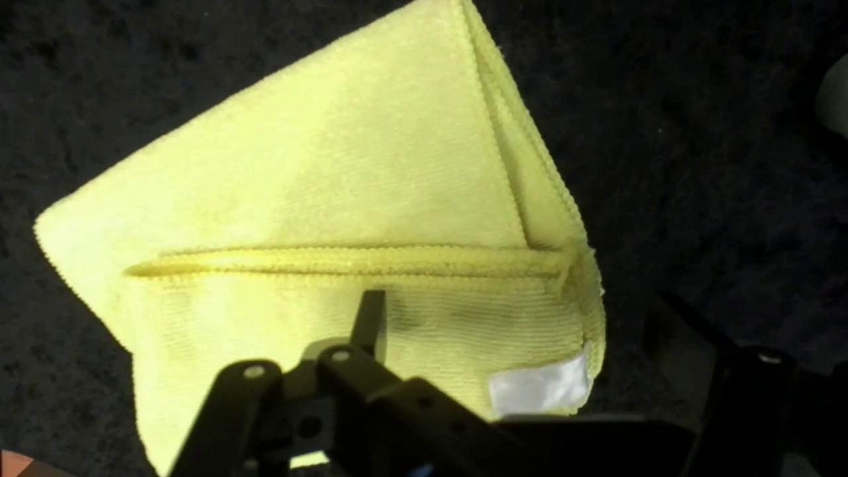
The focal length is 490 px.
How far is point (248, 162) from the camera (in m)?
0.160
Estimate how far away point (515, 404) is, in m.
0.173
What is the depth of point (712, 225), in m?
0.175
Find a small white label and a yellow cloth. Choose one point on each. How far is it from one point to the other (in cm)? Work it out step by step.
Small white label: at (537, 389), depth ≈ 17.0 cm
Yellow cloth: at (363, 177), depth ≈ 15.9 cm
Offset across the image ≈ 9.4 cm
Depth offset = 17.0 - 15.9 = 1.1 cm
Straight-line distance = sqrt(offset across the image^2 + depth offset^2) = sqrt(9.4^2 + 1.1^2) = 9.5 cm
